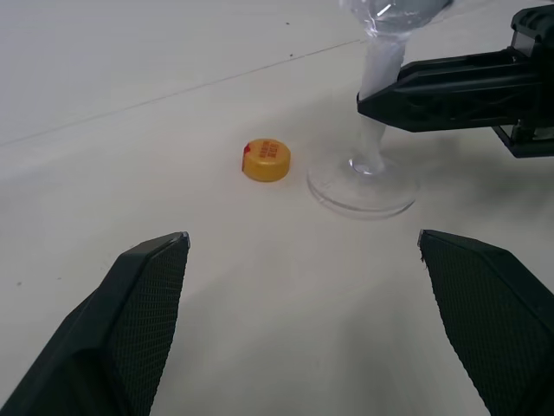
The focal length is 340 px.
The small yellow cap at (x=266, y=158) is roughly three centimetres across.
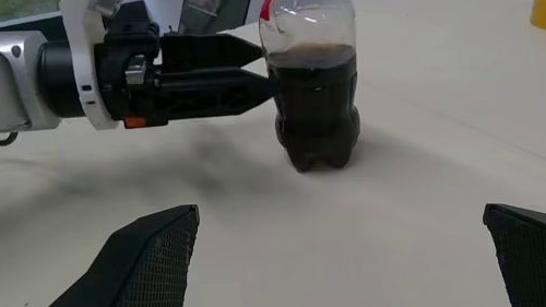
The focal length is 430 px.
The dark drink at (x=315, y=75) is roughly five centimetres across.
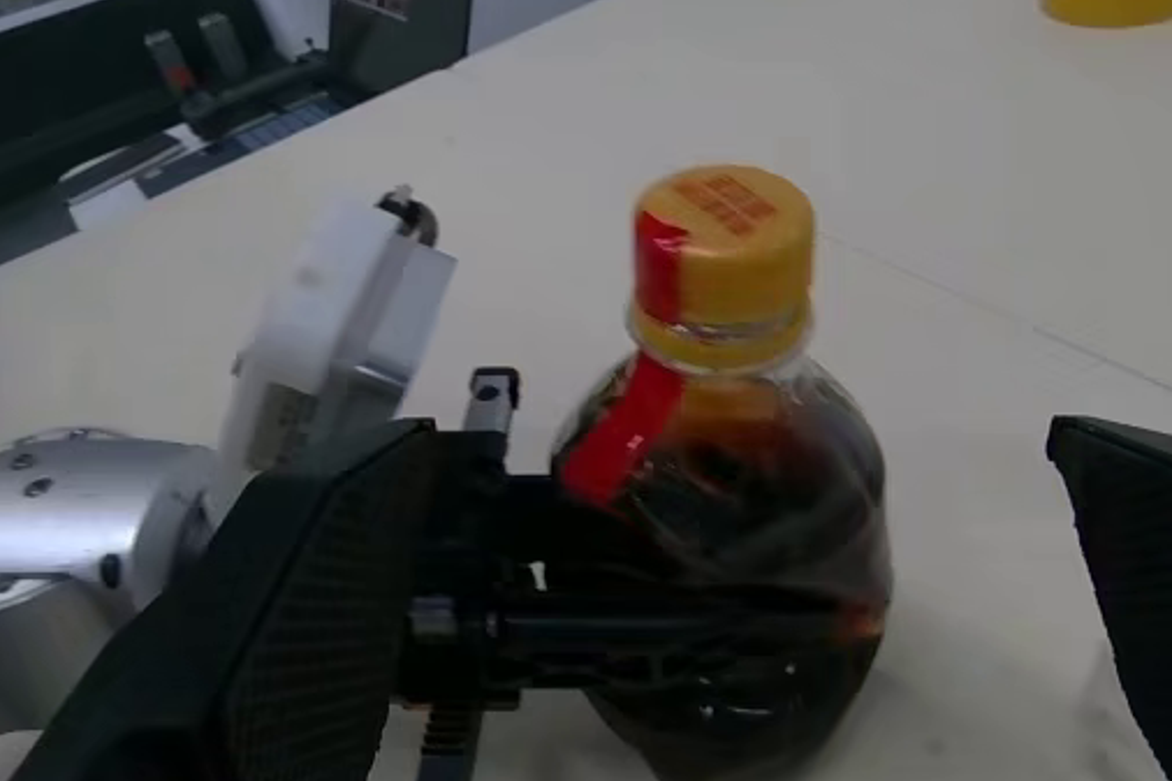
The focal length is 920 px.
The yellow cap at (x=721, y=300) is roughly three centimetres across.
